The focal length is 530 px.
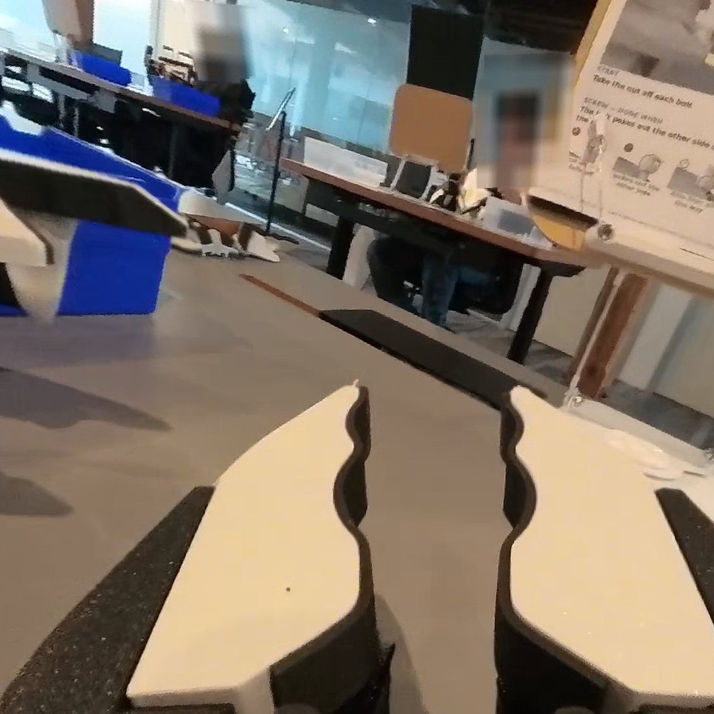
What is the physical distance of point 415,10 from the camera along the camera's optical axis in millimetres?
1976

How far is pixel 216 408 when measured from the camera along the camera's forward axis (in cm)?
34.7

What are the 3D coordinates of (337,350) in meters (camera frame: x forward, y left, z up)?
(0.513, 0.013, 0.001)

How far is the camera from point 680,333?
3.320 m

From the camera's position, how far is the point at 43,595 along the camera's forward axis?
7.46 inches

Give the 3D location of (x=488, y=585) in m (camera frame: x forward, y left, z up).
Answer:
(0.235, -0.064, -0.110)

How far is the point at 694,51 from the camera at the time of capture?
393mm

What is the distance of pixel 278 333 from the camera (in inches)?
20.19

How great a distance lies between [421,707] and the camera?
168 millimetres

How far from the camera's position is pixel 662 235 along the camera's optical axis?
1.258 ft

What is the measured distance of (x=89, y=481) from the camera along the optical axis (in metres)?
0.254
